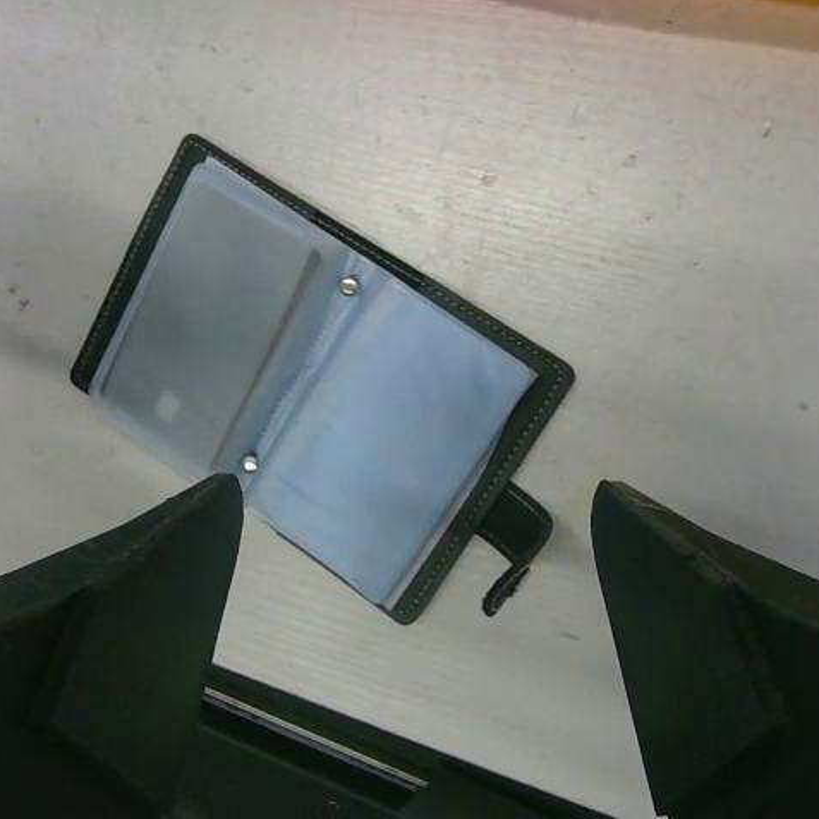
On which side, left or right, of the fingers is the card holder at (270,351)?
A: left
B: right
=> A
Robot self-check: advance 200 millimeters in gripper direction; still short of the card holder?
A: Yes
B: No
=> B
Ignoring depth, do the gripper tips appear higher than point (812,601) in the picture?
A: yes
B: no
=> A
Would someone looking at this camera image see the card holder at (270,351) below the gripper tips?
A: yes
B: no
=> B
